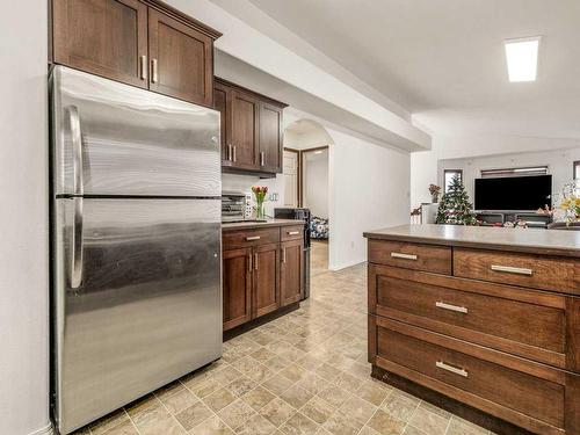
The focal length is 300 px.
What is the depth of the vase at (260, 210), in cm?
328.4
